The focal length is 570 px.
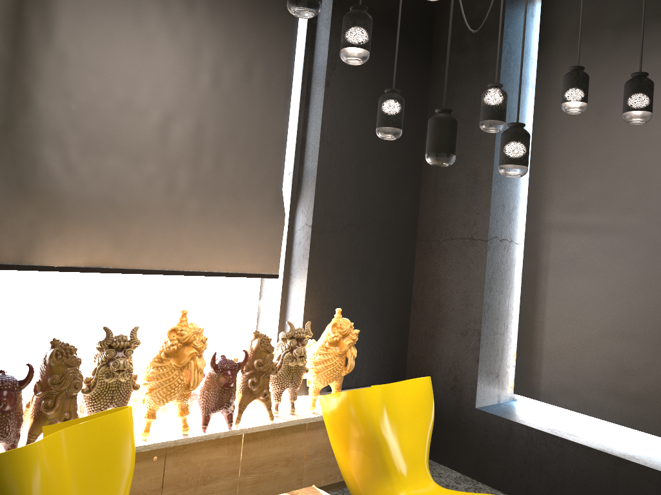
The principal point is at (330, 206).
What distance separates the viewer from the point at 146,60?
3.44 m

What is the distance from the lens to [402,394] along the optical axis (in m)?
3.11

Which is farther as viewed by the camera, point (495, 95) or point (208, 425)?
point (208, 425)

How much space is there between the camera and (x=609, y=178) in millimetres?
3981

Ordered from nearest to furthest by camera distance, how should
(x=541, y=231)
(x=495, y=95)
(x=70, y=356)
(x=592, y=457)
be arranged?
(x=70, y=356) → (x=495, y=95) → (x=592, y=457) → (x=541, y=231)

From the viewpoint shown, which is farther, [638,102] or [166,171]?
[166,171]

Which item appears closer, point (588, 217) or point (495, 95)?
point (495, 95)

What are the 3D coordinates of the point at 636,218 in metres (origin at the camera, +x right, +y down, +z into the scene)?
(2.05, 0.08, 3.81)

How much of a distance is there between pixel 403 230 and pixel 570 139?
143 centimetres

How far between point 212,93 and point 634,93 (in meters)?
2.44

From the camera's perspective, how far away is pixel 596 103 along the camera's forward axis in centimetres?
411

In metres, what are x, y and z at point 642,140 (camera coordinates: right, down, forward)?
(2.10, -0.44, 3.84)

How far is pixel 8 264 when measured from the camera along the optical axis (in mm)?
2977

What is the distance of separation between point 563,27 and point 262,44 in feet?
7.56

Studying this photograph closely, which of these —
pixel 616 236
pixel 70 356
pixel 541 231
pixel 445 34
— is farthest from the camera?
pixel 445 34

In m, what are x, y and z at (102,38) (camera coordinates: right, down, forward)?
(-1.30, -0.96, 3.26)

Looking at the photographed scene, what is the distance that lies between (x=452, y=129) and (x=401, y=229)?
7.66 feet

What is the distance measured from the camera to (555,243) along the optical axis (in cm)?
423

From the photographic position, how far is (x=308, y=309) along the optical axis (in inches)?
157

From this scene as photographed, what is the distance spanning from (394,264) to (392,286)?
0.17 meters

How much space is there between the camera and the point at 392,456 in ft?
9.40

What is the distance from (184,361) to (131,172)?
1.20m

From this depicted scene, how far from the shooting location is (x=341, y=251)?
417 centimetres
